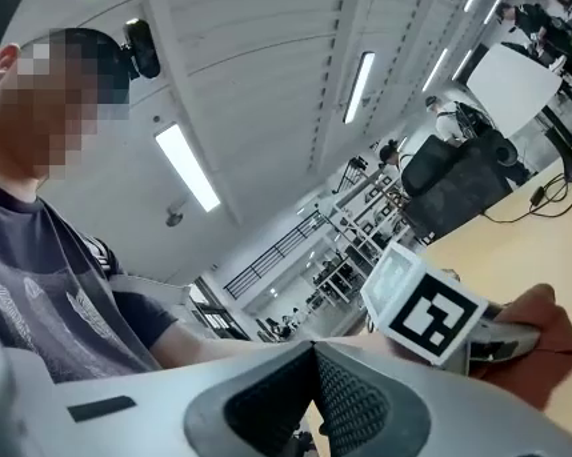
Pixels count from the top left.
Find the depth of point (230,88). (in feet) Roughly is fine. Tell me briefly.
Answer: It's 6 feet away.
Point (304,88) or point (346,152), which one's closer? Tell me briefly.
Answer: Point (304,88) is nearer the lens.
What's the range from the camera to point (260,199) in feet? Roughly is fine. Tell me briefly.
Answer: That's 13 feet.
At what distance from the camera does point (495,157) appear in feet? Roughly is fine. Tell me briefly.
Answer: Close to 2 feet.
